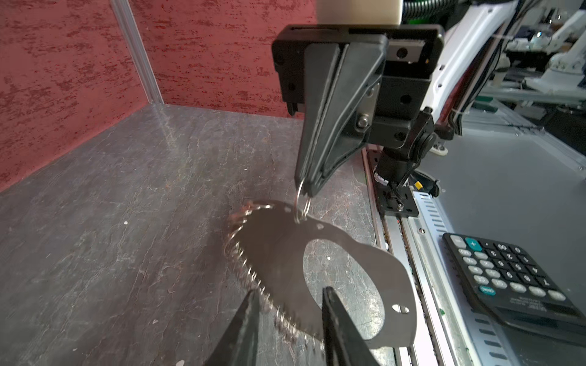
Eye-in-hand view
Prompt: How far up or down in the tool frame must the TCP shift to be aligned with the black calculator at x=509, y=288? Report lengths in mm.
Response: down: 146 mm

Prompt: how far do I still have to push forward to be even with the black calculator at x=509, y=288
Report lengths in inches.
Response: 4.5 in

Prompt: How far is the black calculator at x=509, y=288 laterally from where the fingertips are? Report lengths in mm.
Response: right: 280 mm

